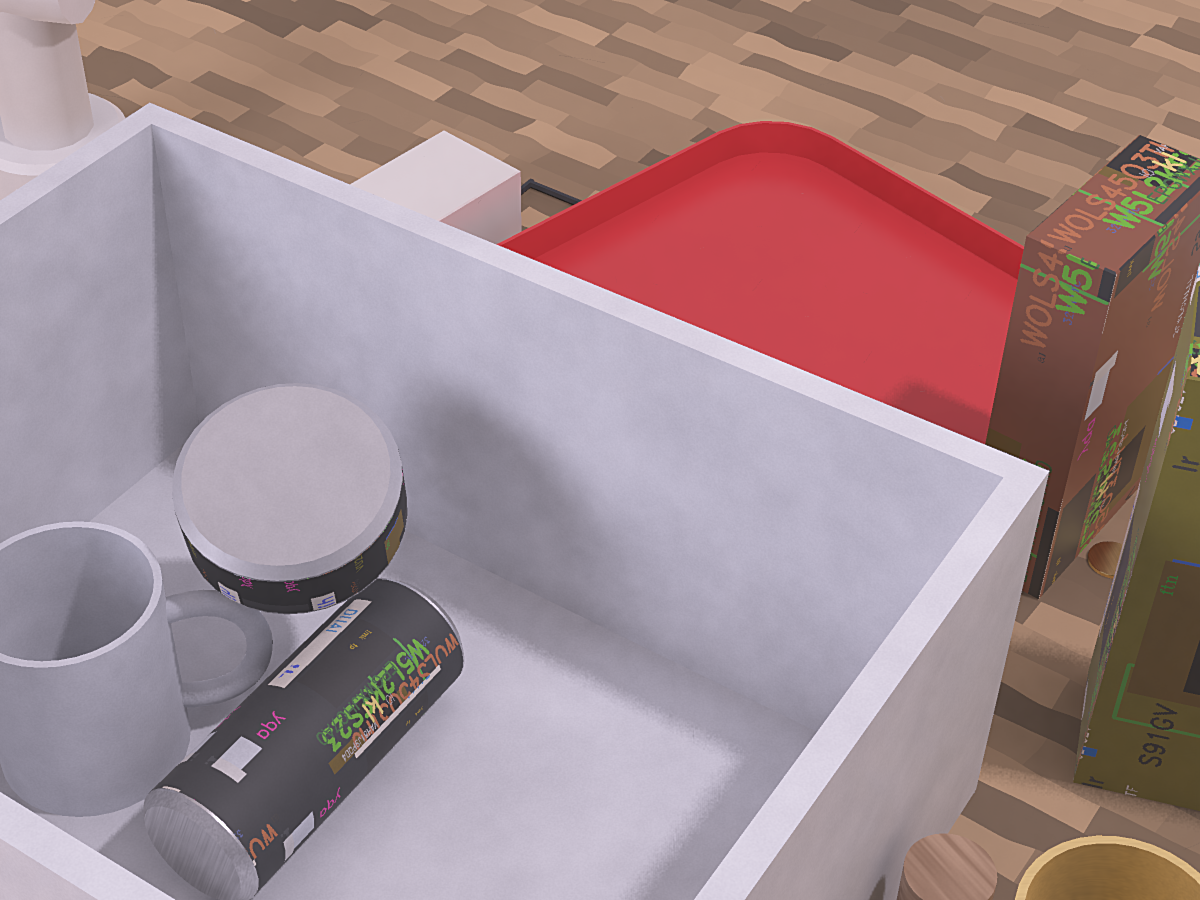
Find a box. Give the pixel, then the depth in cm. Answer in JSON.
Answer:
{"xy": [1097, 342], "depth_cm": 75.8}

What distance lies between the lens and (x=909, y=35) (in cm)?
119.9

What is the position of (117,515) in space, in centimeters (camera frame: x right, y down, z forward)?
(-21.3, 2.9, 87.8)

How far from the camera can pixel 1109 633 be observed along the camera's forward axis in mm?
748

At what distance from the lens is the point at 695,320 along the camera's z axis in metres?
0.987

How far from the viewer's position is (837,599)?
742 millimetres

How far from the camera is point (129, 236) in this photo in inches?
32.44

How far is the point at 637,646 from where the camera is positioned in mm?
826

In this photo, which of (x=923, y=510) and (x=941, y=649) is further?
(x=923, y=510)

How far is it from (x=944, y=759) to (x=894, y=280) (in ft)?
1.219

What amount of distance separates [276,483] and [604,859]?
0.612 feet

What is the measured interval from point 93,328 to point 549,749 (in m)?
0.258

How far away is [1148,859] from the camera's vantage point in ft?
2.087

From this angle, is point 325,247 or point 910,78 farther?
point 910,78

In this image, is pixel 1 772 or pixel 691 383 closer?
pixel 691 383

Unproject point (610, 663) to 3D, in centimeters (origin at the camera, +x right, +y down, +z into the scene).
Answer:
(0.4, 8.8, 81.9)

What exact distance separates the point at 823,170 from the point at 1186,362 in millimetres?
456

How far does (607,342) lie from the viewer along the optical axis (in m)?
0.731
